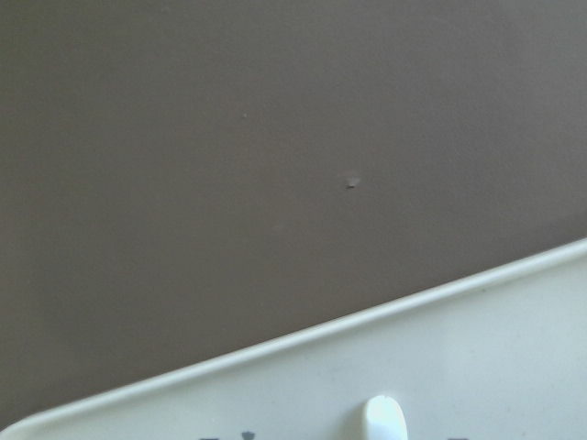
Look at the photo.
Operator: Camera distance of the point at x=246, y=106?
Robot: ~6.6 inches
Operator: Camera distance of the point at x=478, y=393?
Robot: ~6.8 inches
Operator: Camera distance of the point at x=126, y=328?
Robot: ~7.0 inches
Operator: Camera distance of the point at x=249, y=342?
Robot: ~6.9 inches
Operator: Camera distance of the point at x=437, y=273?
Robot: ~6.7 inches
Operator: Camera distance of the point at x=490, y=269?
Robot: ~6.7 inches
